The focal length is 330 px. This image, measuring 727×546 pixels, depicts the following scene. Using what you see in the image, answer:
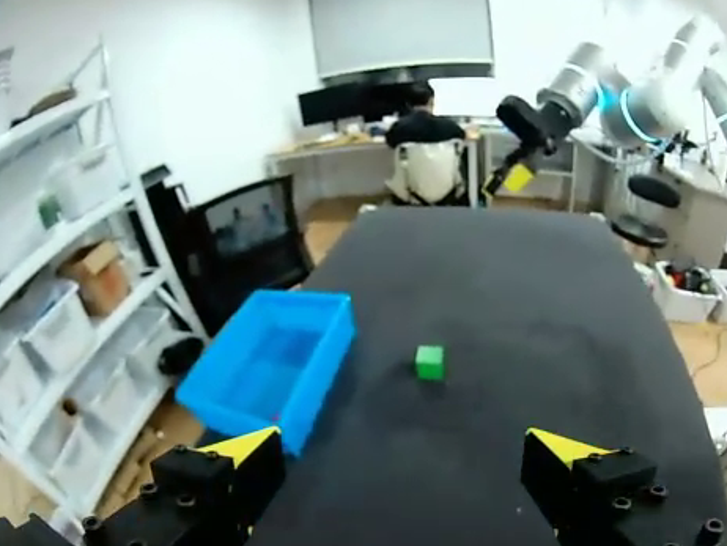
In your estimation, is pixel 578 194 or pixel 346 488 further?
pixel 578 194

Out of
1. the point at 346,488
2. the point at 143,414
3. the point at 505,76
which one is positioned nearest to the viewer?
the point at 346,488

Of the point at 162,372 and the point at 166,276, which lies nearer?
the point at 162,372

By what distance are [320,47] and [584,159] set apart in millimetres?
2949

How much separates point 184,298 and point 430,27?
10.574ft

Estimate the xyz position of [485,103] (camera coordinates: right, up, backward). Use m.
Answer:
(1.175, 1.777, -2.919)

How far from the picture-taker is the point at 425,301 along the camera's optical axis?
552mm

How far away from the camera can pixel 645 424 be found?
0.261m

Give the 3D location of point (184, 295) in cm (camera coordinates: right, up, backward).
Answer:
(-87.8, -8.4, -146.0)

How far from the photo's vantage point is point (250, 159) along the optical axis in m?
2.592

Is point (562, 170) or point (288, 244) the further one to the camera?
point (562, 170)

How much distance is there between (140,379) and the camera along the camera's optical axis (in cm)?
123.3

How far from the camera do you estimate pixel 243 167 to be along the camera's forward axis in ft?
8.264

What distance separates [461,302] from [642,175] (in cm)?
161.8

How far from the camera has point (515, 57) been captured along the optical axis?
2.583 meters

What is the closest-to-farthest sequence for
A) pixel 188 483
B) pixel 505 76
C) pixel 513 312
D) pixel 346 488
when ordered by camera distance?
pixel 188 483
pixel 346 488
pixel 513 312
pixel 505 76

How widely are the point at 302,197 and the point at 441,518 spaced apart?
332.6cm

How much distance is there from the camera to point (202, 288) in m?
1.254

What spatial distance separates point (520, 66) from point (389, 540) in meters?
3.681

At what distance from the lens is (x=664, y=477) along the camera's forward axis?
7.62 inches

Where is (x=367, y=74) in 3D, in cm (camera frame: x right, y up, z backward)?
(-2.0, 216.4, -315.8)

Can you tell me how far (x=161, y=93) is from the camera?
162.7cm

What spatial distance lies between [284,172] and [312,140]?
1.359 ft
